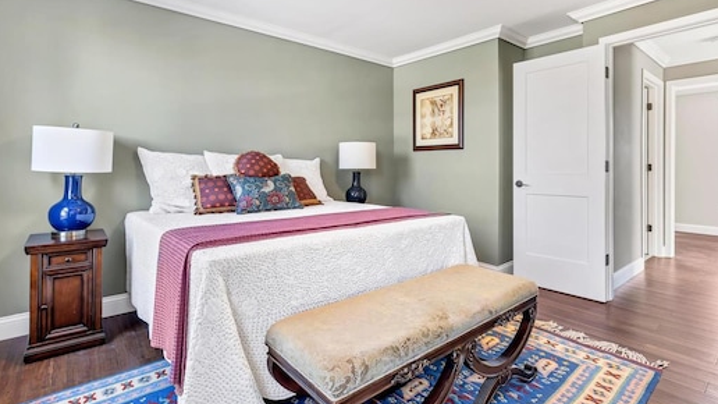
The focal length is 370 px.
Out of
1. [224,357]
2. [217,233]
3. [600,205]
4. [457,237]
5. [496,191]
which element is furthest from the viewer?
[496,191]

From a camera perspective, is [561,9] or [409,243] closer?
[409,243]

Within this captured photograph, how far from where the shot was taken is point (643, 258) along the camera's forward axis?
12.5ft

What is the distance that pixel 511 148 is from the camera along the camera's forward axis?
3.60 metres

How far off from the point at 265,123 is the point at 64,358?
2.16 metres

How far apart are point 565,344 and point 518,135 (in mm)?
1904

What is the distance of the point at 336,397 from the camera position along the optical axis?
1.13 m

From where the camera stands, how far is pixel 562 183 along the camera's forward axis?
9.96ft

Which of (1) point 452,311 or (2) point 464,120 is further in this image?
(2) point 464,120

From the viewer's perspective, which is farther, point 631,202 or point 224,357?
point 631,202

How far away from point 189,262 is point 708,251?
589 centimetres

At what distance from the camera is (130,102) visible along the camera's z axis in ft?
9.33

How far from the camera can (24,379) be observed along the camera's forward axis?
205cm

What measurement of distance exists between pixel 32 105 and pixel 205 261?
205 centimetres

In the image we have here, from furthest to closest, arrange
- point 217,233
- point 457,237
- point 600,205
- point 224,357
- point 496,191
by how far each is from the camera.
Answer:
point 496,191
point 600,205
point 457,237
point 217,233
point 224,357

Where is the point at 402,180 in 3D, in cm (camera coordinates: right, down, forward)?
(55, -27, 447)

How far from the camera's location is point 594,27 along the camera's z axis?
2834mm

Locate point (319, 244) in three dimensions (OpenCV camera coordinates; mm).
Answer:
(-170, 188, 1706)

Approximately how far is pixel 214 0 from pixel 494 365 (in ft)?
10.3

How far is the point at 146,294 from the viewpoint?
219cm

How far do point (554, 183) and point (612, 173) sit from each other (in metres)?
0.46

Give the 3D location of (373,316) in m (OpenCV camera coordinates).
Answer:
(0.06, 0.44, 1.45)

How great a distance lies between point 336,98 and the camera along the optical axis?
3994mm
